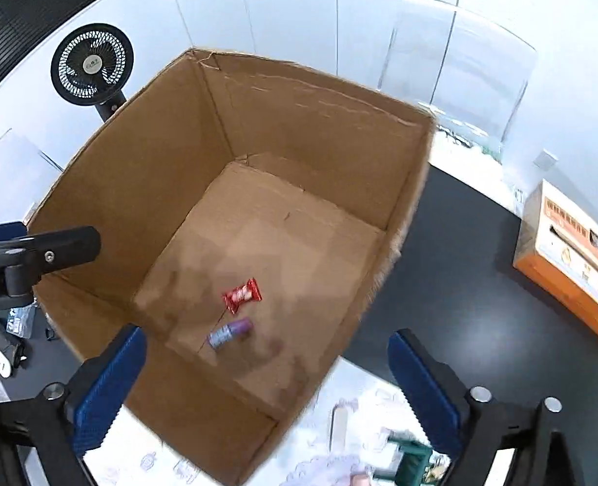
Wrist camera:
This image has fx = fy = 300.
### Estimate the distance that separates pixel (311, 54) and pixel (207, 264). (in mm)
They're about 1149 millimeters apart.

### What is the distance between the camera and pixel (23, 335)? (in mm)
350 millimeters.

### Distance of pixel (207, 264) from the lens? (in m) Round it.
It's about 0.39 meters away.

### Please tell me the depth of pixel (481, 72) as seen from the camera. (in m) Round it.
0.78 meters.

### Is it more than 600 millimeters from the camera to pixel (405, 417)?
No.

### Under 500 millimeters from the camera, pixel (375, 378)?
Yes.

